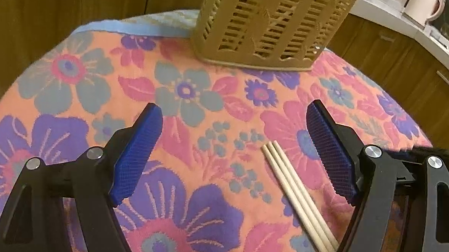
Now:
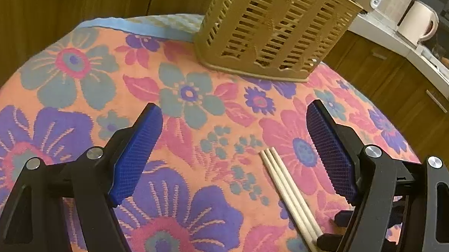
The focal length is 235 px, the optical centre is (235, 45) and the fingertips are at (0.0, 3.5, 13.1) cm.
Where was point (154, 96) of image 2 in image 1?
[149, 96]
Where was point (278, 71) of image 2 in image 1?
[279, 61]
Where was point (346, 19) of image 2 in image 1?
[346, 3]
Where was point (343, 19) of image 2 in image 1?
[343, 3]
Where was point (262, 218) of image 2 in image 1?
[264, 216]
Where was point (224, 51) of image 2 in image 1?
[221, 45]
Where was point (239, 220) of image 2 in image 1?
[239, 219]
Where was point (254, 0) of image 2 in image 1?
out of view
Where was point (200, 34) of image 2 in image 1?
[196, 30]
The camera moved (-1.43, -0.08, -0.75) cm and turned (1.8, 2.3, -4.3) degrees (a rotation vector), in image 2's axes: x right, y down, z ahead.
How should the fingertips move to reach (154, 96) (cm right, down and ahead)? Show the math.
Same point in image 1: (149, 96)
Lens distortion: small
With the camera's turn undone = (149, 96) rotated by (-1.8, -2.3, 4.3) degrees = (134, 98)
Disparity in x = 134 - 154 = -20 px
Pixels from centre = 134 - 235 = -101 px
Depth = (focal length × move right - pixels from centre × move ahead) / disparity = (235 × (-1.43) - (-101) × (-0.75)) / (-20) = (-336.05 - 75.75) / (-20) = -411.8 / (-20) = 20.6 cm
Right of the camera ≈ -7.5 cm
Down from the camera ≈ 4.7 cm
Offset = (right, down, depth) - fingertips = (-7.5, 4.7, 20.6) - (0.0, 3.5, 13.1) = (-7.5, 1.2, 7.5) cm
Would closing now pinch that exact spot? no
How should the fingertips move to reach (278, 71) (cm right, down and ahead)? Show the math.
Same point in image 1: (279, 61)
Lens distortion: small
With the camera's turn undone = (279, 61) rotated by (-1.8, -2.3, 4.3) degrees = (268, 71)
Disparity in x = 268 - 278 = -10 px
Pixels from centre = 268 - 235 = 33 px
Depth = (focal length × move right - pixels from centre × move ahead) / disparity = (235 × (-1.43) - 33 × (-0.75)) / (-10) = (-336.05 - (-24.75)) / (-10) = -311.3 / (-10) = 31.1 cm
Right of the camera = (x - centre x) × depth / focal length = (278 - 235) × 31.1 / 235 = 5.7 cm
Down from the camera = (y - centre y) × depth / focal length = (71 - 45) × 31.1 / 235 = 3.4 cm
Offset = (right, down, depth) - fingertips = (5.7, 3.4, 31.1) - (0.0, 3.5, 13.1) = (5.7, -0.1, 18.0) cm
Would closing now pinch that exact spot? no
